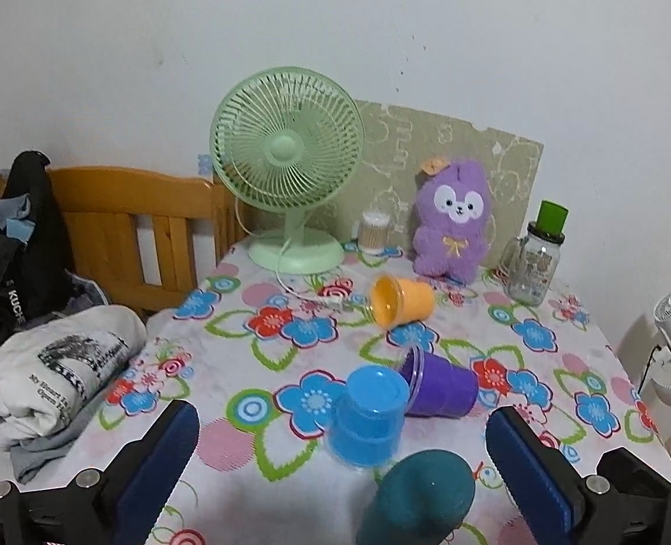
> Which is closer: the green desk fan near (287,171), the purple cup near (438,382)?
the purple cup
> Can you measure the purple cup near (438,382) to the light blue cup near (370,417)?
about 3.6 inches
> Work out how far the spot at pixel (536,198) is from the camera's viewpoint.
about 25.2 inches
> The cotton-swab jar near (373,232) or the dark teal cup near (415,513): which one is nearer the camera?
the dark teal cup
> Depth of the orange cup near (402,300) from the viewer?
about 17.5 inches
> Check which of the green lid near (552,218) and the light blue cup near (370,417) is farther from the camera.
the green lid
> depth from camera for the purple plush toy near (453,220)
about 23.4 inches
